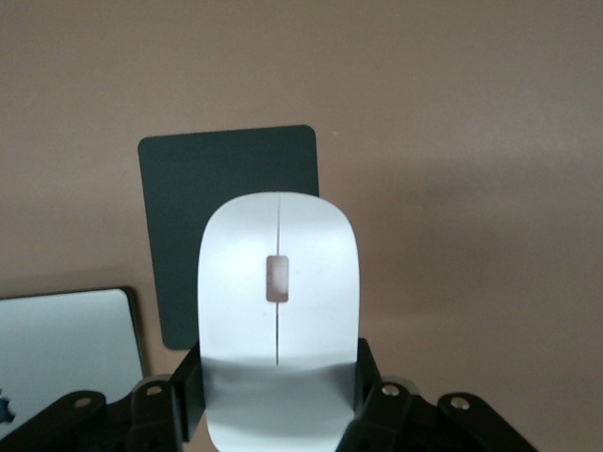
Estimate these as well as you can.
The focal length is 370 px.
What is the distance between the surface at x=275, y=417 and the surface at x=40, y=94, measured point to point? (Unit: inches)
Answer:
13.9in
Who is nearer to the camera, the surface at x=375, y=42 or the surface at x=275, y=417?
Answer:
The surface at x=275, y=417
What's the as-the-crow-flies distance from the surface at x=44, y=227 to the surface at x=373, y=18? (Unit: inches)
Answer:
14.0in
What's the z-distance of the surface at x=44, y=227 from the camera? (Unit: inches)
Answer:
13.5in
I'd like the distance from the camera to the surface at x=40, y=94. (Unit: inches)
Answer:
12.8in
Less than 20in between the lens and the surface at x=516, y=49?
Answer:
Yes
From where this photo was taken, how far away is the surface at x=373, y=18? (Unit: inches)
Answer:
12.3in
